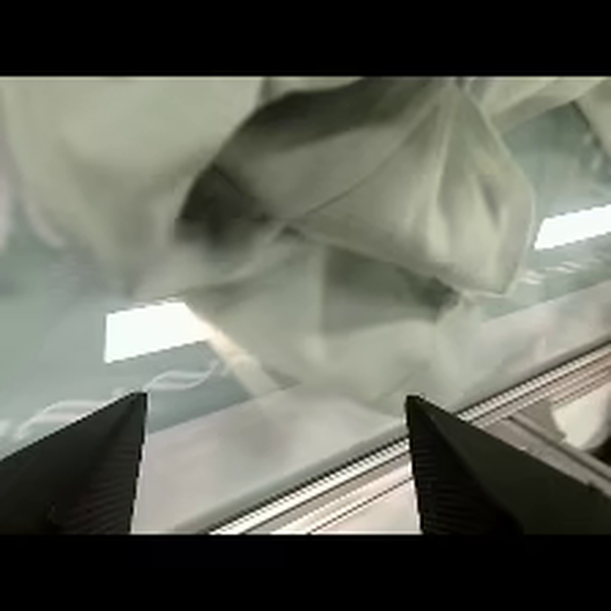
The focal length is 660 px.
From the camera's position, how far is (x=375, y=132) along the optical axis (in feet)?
0.773

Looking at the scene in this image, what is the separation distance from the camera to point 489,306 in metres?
0.341

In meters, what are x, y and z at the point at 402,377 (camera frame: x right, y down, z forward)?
(0.057, 0.030, 0.318)

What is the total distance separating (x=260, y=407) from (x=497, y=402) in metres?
0.190

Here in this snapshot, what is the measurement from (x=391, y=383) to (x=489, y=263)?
7.5 cm

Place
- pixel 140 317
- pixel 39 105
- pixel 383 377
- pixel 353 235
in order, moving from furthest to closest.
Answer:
pixel 383 377 → pixel 353 235 → pixel 140 317 → pixel 39 105

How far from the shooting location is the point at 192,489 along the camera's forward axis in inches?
10.23

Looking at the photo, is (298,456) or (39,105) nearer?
(39,105)

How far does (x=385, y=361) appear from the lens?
11.91 inches

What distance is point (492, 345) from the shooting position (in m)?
0.360

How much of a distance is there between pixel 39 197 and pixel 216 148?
5.5 centimetres

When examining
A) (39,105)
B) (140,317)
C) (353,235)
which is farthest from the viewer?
(353,235)

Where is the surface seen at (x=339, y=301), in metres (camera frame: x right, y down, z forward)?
(0.022, -0.006, 0.262)

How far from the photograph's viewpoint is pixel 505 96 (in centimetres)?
27.3

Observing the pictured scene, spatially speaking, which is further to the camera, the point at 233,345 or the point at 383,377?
the point at 383,377

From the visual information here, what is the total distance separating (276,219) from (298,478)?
5.21 inches

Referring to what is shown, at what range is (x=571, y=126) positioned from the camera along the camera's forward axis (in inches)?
12.40

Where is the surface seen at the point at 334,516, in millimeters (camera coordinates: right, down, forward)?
(25, 101, 330)

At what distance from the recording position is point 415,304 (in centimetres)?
29.7

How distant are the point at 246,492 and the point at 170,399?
0.074m

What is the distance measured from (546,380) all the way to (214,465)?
255 mm

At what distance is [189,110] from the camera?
18.7 centimetres

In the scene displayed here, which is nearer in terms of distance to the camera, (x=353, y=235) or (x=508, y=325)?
(x=353, y=235)
